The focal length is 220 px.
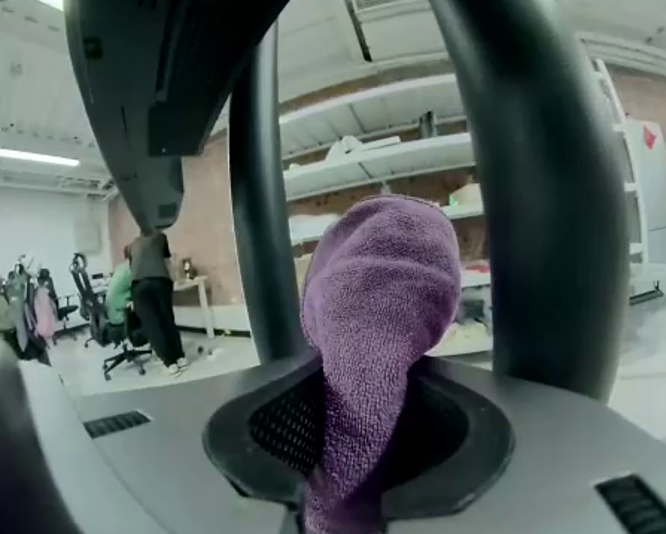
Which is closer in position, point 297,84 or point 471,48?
point 471,48

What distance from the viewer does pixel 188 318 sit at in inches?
120.45

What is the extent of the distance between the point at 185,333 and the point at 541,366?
12.563 ft

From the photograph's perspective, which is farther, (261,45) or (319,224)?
(319,224)

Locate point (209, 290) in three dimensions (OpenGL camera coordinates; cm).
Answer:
(-160.9, -32.1, -284.0)

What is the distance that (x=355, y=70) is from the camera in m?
1.724

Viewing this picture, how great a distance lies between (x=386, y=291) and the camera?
0.092 meters

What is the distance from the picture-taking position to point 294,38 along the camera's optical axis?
4.913ft

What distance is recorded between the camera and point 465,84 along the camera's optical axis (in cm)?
6.0

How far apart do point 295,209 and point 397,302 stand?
2252 mm

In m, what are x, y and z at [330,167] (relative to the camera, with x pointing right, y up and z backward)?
(-0.032, 0.652, -1.408)

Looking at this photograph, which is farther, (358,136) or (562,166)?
(358,136)

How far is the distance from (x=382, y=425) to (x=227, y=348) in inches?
107.09

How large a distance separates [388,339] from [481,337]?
5.094 feet

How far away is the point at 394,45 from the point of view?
141.8 cm

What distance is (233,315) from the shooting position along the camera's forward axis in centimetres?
273.1

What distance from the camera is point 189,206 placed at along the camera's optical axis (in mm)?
2790
